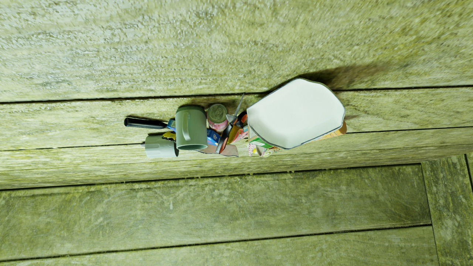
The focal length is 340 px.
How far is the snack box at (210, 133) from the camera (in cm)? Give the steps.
Endpoints: (168, 122), (219, 139)
Actual span ~ 15.9 cm
Span in the image = sqrt((219 - 168)**2 + (139 - 122)**2) = 54 px
Distance from the camera = focal length * actual span / span in the image = 340 * 15.9 / 54 = 100.1 cm
